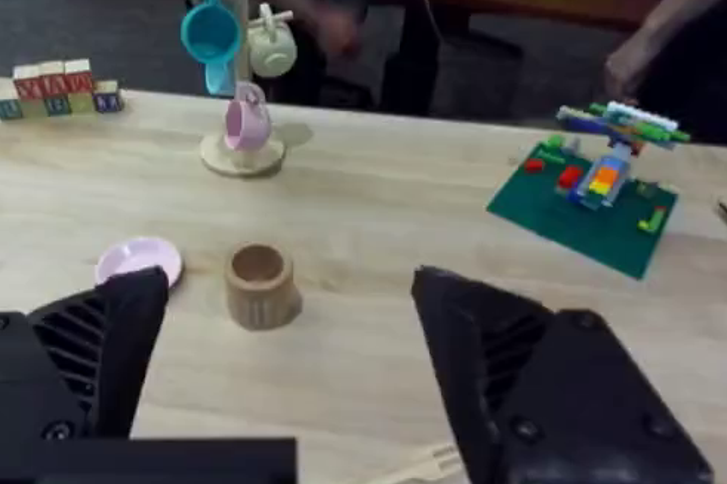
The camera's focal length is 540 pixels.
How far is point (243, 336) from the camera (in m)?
0.47
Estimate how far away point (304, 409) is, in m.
0.42
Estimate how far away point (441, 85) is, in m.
2.39
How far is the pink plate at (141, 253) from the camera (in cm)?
52.0
